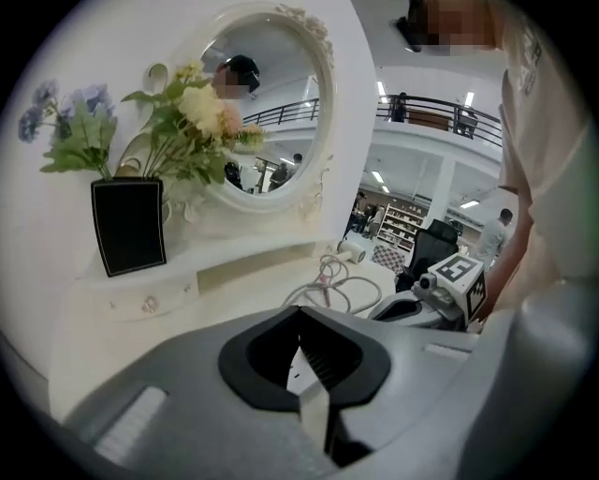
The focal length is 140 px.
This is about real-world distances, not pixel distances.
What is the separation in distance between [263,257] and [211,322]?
0.268 metres

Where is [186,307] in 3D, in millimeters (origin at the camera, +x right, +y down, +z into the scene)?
(-207, 126, 202)

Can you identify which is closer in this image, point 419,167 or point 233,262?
point 233,262

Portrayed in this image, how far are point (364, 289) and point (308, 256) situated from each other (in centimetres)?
22.8

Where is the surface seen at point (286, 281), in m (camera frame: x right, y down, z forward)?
(-0.035, 0.116, 0.365)

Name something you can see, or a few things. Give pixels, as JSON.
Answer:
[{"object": "oval mirror", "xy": [252, 102]}]

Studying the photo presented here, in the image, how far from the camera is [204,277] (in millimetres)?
285

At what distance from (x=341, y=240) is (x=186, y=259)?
590 millimetres

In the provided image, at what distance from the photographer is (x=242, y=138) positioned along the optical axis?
19.0 cm

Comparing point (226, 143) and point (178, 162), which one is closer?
point (178, 162)

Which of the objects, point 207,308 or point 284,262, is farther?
point 284,262

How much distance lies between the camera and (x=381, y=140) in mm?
2448

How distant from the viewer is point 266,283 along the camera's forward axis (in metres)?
0.335

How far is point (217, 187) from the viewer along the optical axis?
0.889 ft

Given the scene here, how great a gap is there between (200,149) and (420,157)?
384.5cm

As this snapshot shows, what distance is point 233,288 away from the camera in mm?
288

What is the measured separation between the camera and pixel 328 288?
36.3cm

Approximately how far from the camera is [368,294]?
384 millimetres
